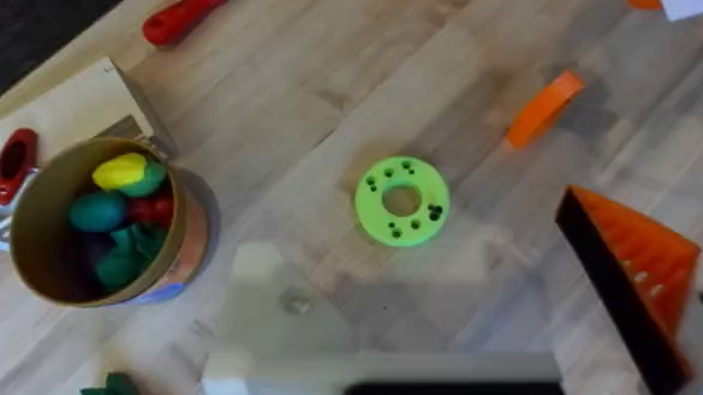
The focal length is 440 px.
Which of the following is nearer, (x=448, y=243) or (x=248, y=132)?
(x=448, y=243)

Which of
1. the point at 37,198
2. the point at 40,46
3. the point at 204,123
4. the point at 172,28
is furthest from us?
the point at 40,46

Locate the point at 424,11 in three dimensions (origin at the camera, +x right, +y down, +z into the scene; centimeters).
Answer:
(9.1, -23.1, 54.6)

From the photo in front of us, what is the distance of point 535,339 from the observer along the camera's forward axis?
0.38 m

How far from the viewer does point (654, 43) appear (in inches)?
19.78

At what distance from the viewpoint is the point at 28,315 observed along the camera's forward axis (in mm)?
426

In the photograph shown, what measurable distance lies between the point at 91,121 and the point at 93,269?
0.511 feet

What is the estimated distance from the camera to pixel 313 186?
1.505 feet

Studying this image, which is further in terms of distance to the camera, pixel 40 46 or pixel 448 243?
pixel 40 46

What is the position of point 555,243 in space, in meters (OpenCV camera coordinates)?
(0.195, 0.044, 0.417)

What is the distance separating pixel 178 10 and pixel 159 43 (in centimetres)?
4.8

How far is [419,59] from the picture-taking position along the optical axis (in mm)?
516

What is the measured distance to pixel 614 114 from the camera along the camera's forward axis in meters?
0.47

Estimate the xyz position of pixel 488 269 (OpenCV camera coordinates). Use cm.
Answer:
(12.9, 6.8, 41.1)

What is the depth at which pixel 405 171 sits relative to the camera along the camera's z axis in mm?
445

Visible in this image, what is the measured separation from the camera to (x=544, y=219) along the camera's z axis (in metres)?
0.43

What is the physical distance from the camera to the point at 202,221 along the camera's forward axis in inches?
16.67

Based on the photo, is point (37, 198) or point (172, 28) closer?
point (37, 198)

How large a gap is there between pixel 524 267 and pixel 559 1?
34.4 centimetres

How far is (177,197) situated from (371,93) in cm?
24.9

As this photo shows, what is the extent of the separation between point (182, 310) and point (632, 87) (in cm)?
52.7

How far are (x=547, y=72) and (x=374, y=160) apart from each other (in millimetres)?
224

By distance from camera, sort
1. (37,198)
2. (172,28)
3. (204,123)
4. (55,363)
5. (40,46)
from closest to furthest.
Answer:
(37,198), (55,363), (204,123), (172,28), (40,46)
